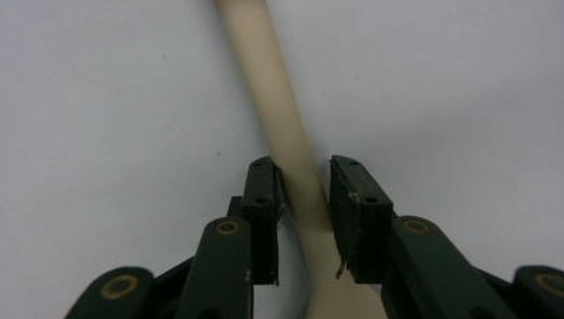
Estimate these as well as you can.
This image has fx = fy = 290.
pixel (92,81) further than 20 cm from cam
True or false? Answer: false
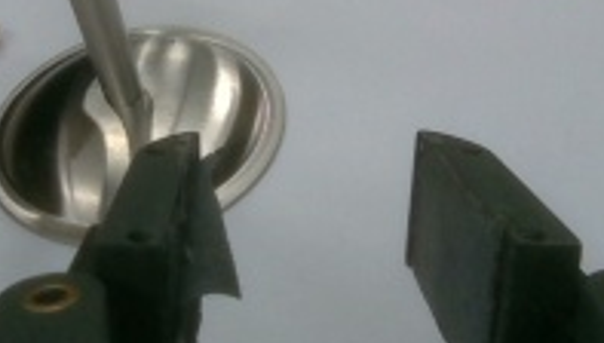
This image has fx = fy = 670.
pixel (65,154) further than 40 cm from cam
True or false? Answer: false
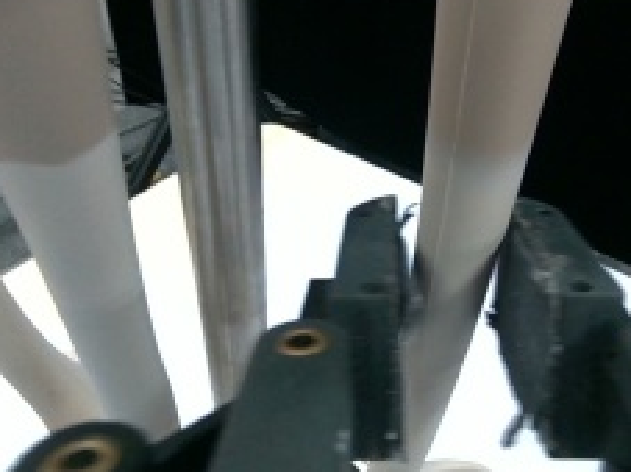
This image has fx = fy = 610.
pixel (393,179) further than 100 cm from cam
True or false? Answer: false
